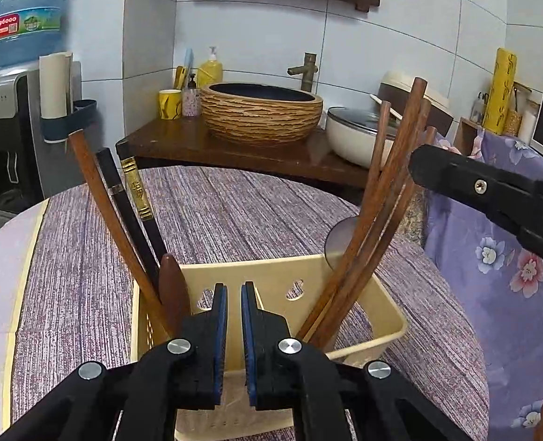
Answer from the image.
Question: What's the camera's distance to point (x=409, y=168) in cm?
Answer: 11.8 cm

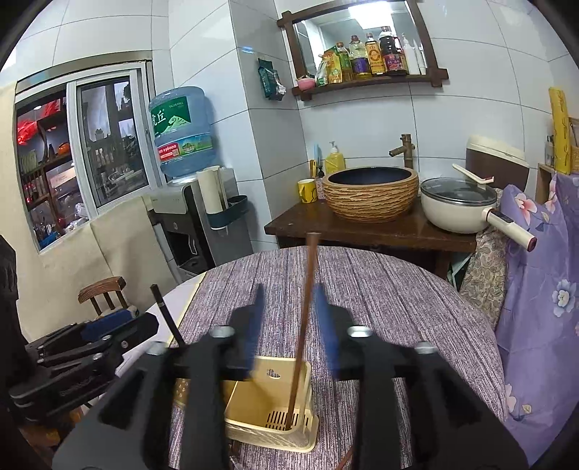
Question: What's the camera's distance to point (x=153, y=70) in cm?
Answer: 77.9 cm

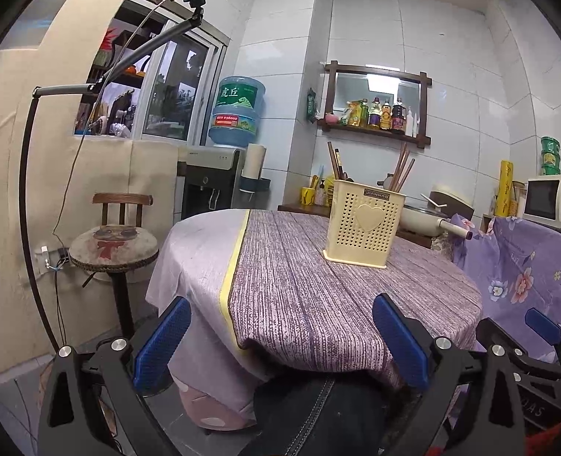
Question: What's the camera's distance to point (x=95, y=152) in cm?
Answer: 65.0 cm

